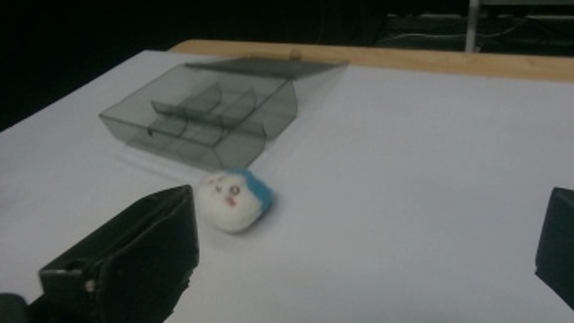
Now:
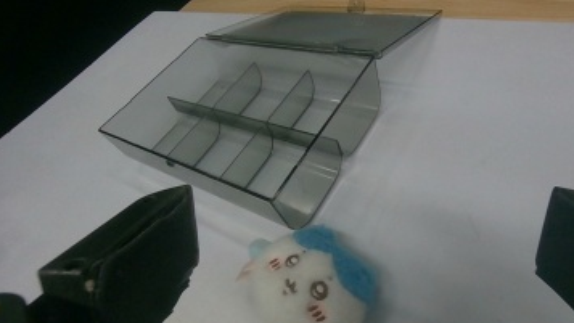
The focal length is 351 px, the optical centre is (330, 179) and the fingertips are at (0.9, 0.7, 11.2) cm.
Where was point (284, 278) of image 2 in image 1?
[215, 186]
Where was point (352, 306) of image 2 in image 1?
[253, 200]
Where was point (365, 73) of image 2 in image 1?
[285, 87]
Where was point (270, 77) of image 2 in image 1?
[227, 94]
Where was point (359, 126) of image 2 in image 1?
[280, 123]
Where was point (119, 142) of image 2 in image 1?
[114, 123]
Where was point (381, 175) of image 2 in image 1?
[290, 150]
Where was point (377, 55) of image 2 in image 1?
[293, 77]
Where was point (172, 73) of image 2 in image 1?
[157, 86]
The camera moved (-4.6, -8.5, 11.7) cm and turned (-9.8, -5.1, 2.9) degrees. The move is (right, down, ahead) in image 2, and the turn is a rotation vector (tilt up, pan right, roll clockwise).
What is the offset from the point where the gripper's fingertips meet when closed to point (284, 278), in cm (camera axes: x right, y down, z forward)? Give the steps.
In image 1: (215, 186)
Lens distortion: small
Corrected for the turn = (215, 186) rotated by (9.8, 5.1, -2.9) degrees = (247, 131)
Disparity in y = 131 - 278 = -147 px
Pixels from centre = 131 - 179 = -48 px
Depth = (focal length * move down - pixels from centre * move ahead) / disparity = (351 * (-8.5) - (-48) * 11.7) / (-147) = (-2983.5 - (-561.6)) / (-147) = -2421.9 / (-147) = 16.5 cm
Right of the camera = (x - centre x) * depth / focal length = (284 - 330) * 16.5 / 351 = -2.2 cm
Down from the camera = (y - centre y) * depth / focal length = (278 - 179) * 16.5 / 351 = 4.7 cm
Offset = (right, down, depth) - fingertips = (-2.2, 4.7, 16.5) - (0.9, 0.7, 11.2) = (-3.1, 4.0, 5.3) cm
Between the fingers? no
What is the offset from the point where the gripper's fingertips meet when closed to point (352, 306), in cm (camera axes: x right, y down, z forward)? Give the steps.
In image 1: (253, 200)
Lens distortion: small
Corrected for the turn = (253, 200) rotated by (9.8, 5.1, -2.9) degrees = (285, 143)
Disparity in y = 143 - 306 = -163 px
Pixels from centre = 143 - 179 = -36 px
Depth = (focal length * move down - pixels from centre * move ahead) / disparity = (351 * (-8.5) - (-36) * 11.7) / (-163) = (-2983.5 - (-421.2)) / (-163) = -2562.3 / (-163) = 15.7 cm
Right of the camera = (x - centre x) * depth / focal length = (352 - 330) * 15.7 / 351 = 1.0 cm
Down from the camera = (y - centre y) * depth / focal length = (306 - 179) * 15.7 / 351 = 5.7 cm
Offset = (right, down, depth) - fingertips = (1.0, 5.7, 15.7) - (0.9, 0.7, 11.2) = (0.1, 5.0, 4.5) cm
Between the fingers? no
